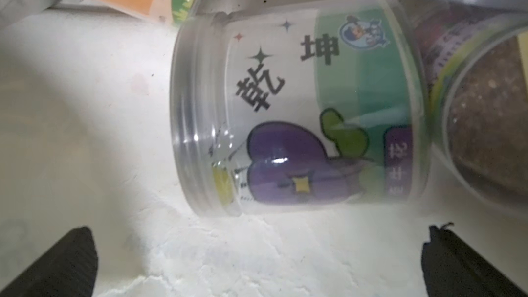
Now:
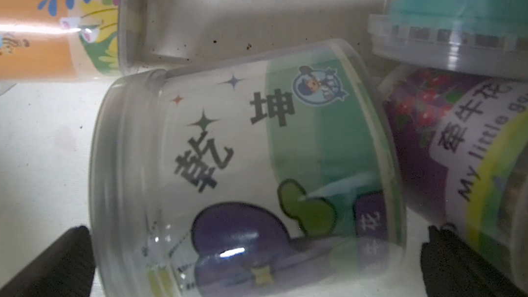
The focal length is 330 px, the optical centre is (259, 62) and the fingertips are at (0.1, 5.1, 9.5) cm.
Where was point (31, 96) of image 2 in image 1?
[113, 47]
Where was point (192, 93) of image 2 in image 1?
[252, 32]
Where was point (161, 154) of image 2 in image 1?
[225, 79]
